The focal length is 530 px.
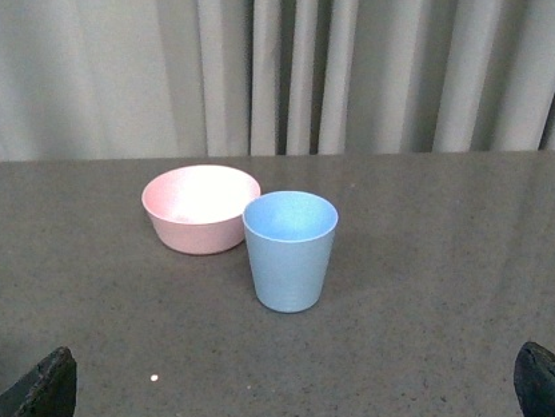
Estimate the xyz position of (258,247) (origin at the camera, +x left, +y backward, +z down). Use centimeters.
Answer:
(1.6, -41.9, 3.1)

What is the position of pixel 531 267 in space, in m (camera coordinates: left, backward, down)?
(-0.242, -0.514, 0.057)

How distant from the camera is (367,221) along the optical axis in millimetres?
586

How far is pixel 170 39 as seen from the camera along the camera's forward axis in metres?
0.639

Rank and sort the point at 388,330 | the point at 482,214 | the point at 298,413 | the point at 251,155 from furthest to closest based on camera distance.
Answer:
the point at 251,155
the point at 482,214
the point at 388,330
the point at 298,413

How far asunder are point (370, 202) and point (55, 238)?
1.153ft

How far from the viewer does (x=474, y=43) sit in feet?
2.174

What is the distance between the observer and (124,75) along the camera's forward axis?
0.663 meters

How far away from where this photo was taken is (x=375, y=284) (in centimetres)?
48.9

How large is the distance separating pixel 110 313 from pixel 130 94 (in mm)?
332

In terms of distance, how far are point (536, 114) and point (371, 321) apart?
1.405 ft

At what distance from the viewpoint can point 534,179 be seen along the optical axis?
67.6 centimetres

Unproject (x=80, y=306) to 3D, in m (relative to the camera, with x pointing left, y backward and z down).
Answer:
(0.173, -0.454, 0.086)

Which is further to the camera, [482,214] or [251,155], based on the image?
[251,155]

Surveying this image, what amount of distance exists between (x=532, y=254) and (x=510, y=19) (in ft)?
0.987

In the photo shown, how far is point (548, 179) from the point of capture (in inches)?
26.64

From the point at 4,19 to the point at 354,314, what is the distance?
21.05 inches

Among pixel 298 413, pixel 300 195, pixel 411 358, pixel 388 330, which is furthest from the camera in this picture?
pixel 300 195

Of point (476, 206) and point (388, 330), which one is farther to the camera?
point (476, 206)

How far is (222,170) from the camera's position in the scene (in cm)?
59.6

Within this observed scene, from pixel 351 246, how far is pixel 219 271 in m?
0.137

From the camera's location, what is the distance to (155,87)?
0.670 m

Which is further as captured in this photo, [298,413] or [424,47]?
[424,47]
